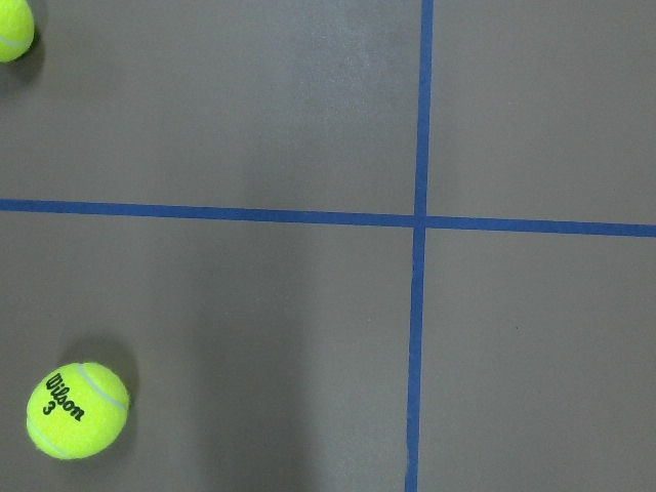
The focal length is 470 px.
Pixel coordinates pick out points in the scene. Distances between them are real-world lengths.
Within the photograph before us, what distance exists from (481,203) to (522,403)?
0.550ft

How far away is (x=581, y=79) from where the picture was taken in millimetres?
403

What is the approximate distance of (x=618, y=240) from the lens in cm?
39.4

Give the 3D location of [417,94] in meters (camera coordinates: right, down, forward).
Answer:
(0.077, -0.128, 0.405)

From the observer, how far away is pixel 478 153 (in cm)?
40.0

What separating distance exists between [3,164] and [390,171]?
333 millimetres

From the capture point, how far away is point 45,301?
39.8cm

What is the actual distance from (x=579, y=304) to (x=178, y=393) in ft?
1.114

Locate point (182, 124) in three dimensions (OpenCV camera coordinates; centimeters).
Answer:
(-12.5, -10.3, 40.7)

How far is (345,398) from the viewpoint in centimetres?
38.9

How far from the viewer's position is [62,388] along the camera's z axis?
0.334m

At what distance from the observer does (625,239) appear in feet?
1.292

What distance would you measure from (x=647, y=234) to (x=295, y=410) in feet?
1.074

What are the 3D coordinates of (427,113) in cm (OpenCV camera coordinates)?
(8.5, -11.2, 40.4)

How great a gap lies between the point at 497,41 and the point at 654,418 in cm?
34.0

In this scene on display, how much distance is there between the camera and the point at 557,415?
385 mm

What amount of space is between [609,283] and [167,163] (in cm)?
38.5

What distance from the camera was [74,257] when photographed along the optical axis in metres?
0.400

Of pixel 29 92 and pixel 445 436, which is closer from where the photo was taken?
pixel 445 436
